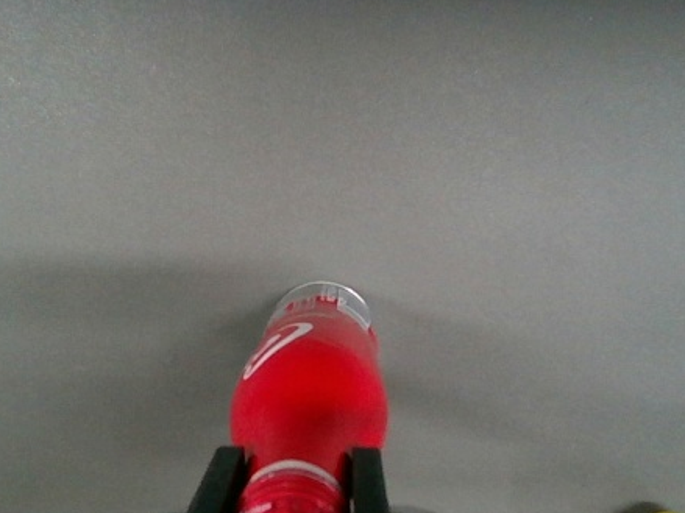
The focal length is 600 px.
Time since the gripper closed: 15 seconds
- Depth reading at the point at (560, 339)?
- 11.6 in.
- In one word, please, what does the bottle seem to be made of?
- Plastic
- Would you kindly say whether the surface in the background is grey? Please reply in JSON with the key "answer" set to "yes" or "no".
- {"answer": "yes"}
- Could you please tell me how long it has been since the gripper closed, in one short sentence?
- It has been 15 seconds since the gripper closed.
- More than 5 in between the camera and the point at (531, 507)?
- Yes.
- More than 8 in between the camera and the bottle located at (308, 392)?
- No.
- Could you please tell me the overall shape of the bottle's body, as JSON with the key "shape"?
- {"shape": "cylindrical"}
